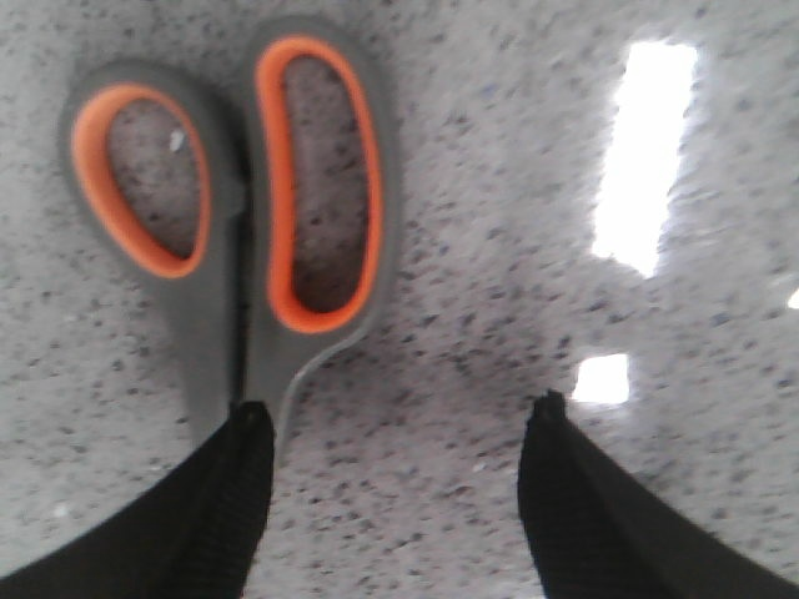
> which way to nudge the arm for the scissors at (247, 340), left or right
left
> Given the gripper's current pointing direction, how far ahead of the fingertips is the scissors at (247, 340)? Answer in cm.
3.4
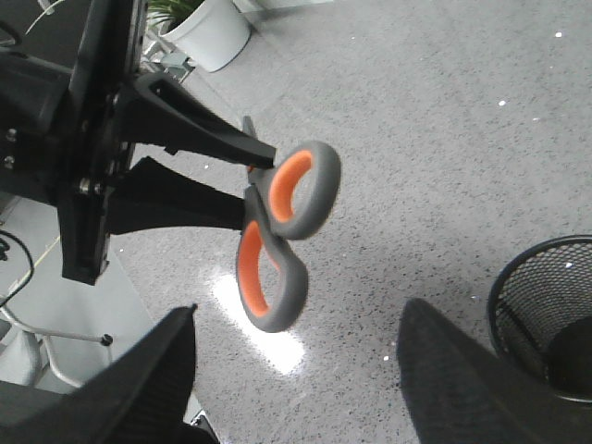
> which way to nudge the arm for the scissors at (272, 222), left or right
left
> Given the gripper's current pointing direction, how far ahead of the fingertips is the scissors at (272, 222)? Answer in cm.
6.0
